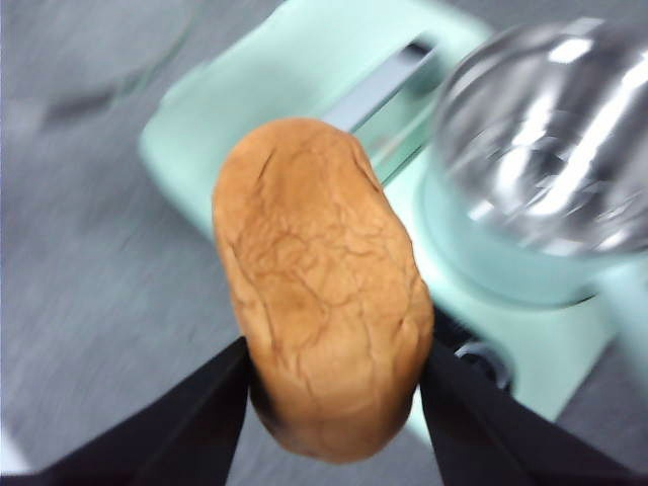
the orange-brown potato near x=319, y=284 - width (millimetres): 45
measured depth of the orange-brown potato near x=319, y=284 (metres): 0.10
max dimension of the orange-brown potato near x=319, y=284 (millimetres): 87
